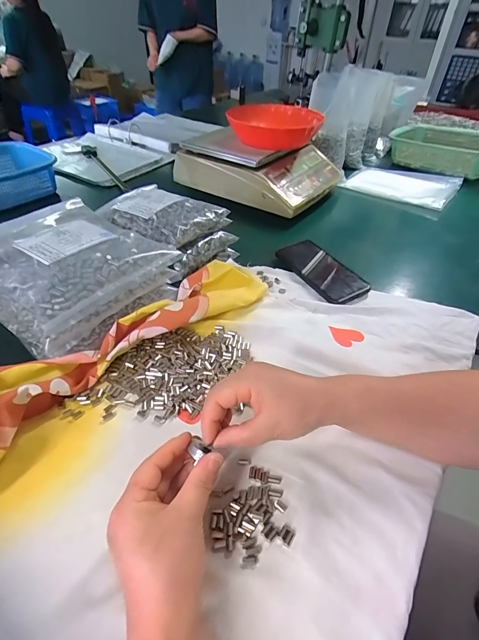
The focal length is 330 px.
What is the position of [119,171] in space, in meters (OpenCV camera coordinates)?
(-0.312, -0.387, 0.881)

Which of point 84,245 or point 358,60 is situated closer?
point 84,245

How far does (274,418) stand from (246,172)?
56.3cm

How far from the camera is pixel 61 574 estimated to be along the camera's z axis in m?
0.250

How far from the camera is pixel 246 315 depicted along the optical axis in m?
0.472

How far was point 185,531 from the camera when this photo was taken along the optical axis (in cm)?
22.2

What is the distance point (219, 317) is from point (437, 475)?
30.3 cm

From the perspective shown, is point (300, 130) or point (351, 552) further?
point (300, 130)

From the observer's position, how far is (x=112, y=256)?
1.308ft

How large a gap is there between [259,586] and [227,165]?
0.689 metres

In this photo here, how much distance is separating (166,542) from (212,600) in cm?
7.1

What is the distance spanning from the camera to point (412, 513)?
28.7 cm

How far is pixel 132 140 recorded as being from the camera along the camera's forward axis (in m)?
1.003

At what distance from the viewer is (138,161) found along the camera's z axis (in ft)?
3.117

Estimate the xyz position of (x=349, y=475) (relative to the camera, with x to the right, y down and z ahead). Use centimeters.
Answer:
(10.5, 14.7, 31.2)

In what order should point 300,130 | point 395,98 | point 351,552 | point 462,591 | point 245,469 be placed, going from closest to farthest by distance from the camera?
point 351,552, point 245,469, point 462,591, point 300,130, point 395,98

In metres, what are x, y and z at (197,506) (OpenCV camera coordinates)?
(-0.030, 0.133, 0.236)

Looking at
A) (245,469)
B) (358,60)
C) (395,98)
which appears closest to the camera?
(245,469)

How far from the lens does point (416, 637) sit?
355 mm

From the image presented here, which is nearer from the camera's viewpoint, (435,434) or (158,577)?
(158,577)

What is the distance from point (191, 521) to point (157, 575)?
0.036 meters

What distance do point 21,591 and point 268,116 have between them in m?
0.910

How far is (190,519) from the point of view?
228 millimetres
